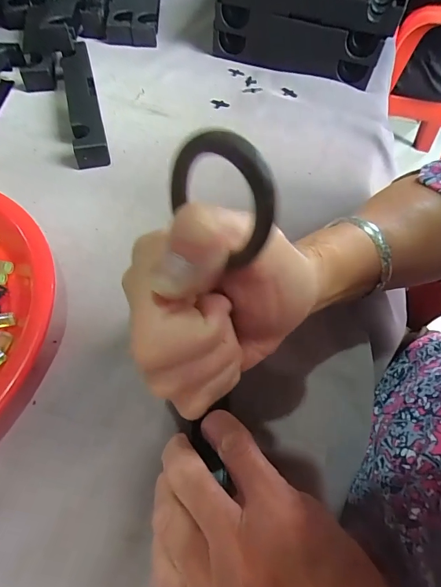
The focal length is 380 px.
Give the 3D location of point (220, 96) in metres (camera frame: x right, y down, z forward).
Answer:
(0.000, -0.225, 0.433)

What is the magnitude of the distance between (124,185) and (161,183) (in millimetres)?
35

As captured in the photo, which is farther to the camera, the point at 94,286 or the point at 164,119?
the point at 164,119

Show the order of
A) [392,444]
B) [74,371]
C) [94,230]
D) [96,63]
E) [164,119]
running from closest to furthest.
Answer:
1. [74,371]
2. [392,444]
3. [94,230]
4. [164,119]
5. [96,63]

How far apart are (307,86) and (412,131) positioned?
108.4 cm

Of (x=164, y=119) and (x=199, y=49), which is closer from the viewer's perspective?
(x=164, y=119)

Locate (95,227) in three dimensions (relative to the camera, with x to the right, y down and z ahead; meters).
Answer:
(-0.106, -0.056, 0.322)

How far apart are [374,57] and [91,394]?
45.7 cm

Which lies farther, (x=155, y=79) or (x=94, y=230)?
(x=155, y=79)

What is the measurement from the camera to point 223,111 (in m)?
0.420

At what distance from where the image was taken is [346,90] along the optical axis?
447 millimetres

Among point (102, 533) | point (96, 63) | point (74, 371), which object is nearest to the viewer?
point (102, 533)

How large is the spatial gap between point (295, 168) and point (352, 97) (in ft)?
0.478

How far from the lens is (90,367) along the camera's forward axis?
0.826ft

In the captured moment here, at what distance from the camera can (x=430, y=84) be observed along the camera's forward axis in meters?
0.802

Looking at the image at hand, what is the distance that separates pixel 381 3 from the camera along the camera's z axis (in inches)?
16.40

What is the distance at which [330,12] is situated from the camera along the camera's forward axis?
1.326 feet

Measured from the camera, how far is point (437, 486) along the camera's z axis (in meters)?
0.222

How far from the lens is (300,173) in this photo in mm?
378

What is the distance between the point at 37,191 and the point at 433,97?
869mm

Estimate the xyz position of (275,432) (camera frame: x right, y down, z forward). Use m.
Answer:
(0.034, 0.087, 0.236)

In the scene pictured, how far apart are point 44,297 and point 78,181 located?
0.425ft

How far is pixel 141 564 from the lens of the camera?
0.649 feet
